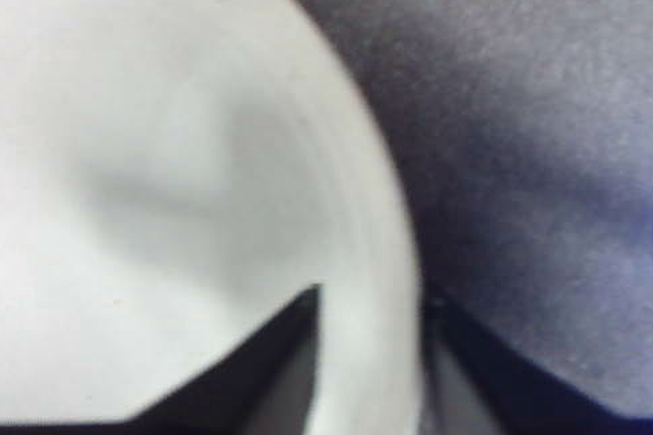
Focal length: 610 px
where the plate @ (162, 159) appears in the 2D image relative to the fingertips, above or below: Above.
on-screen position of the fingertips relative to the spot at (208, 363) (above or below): Above.
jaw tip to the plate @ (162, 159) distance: 7 cm.
